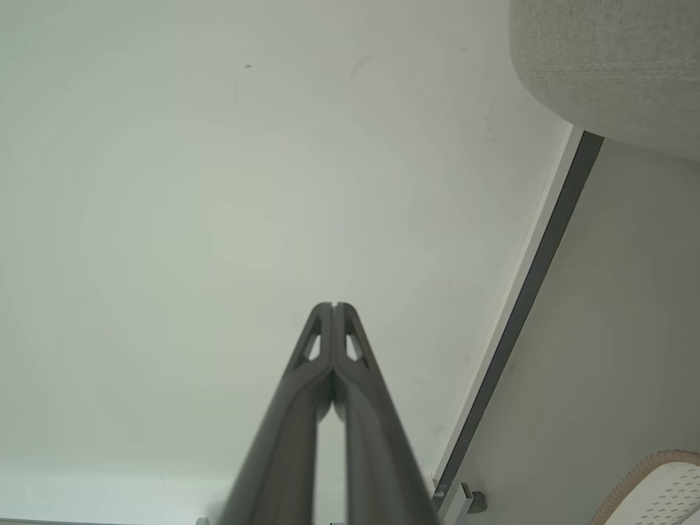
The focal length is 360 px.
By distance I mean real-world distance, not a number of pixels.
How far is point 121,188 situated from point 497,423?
3.050ft

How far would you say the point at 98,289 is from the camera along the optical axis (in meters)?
0.66

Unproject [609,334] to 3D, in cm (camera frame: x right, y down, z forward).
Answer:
(42.5, 11.7, 57.8)

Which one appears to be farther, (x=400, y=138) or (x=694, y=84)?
(x=400, y=138)

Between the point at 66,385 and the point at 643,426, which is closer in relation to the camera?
the point at 643,426

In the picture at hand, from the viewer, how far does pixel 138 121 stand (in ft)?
1.81

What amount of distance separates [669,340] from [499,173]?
0.36m

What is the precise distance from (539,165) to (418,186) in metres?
0.21

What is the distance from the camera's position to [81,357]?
72.6 cm

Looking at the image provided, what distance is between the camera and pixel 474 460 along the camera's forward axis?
0.91m

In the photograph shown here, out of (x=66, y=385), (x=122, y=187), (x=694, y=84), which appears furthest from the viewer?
(x=66, y=385)

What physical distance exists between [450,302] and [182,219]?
1.782ft

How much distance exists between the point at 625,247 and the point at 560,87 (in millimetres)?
402

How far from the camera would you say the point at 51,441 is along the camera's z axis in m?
0.82

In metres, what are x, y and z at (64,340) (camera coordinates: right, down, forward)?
(-0.602, 0.162, 0.703)

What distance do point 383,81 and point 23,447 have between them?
1198 millimetres

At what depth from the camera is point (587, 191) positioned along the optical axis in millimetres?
658

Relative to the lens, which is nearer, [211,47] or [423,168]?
[211,47]

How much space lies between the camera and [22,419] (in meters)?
0.78

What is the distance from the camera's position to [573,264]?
2.213ft

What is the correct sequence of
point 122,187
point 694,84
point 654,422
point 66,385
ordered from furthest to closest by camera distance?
point 66,385
point 122,187
point 654,422
point 694,84

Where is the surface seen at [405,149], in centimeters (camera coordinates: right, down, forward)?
(8.9, -18.6, 60.8)

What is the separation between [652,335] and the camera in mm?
505
